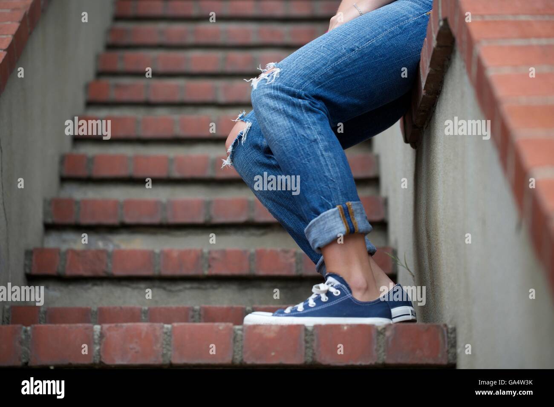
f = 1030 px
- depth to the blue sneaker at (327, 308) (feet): 5.9
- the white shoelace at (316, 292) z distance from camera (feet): 6.0
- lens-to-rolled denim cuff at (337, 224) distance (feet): 5.9
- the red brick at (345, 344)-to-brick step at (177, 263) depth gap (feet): 2.7
